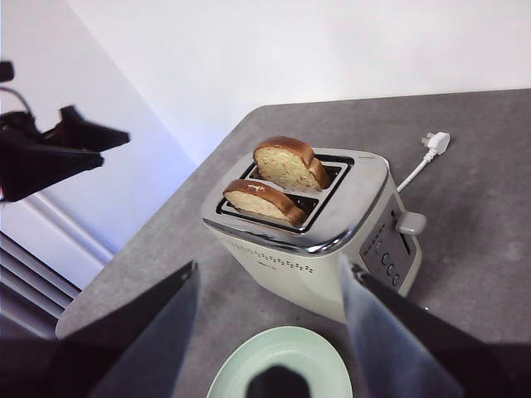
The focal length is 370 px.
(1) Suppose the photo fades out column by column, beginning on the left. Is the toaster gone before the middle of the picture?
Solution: no
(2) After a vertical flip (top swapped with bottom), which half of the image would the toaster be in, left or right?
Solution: right
